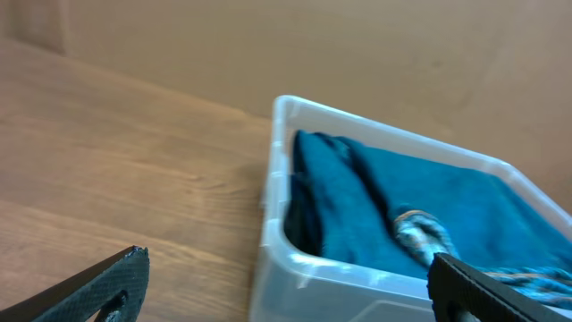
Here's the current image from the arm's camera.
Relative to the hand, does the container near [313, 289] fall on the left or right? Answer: Right
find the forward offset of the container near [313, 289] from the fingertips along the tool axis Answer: Approximately 7.0cm
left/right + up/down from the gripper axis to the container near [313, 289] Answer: 1.9cm right, 9.5cm down
